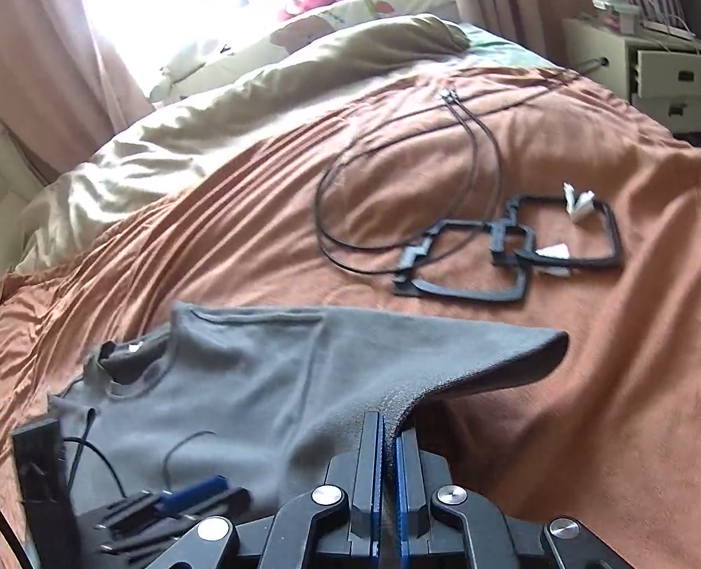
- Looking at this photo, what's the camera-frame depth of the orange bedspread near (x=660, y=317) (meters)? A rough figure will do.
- 0.20 meters
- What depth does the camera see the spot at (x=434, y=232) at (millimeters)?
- 348 millimeters
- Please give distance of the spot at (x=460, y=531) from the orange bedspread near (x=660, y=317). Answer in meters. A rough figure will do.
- 0.23 meters
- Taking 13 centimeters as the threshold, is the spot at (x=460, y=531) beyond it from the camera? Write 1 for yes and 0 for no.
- 0
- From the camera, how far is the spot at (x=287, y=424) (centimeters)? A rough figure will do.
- 26 centimeters
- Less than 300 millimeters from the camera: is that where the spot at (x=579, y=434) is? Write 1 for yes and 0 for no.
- 1
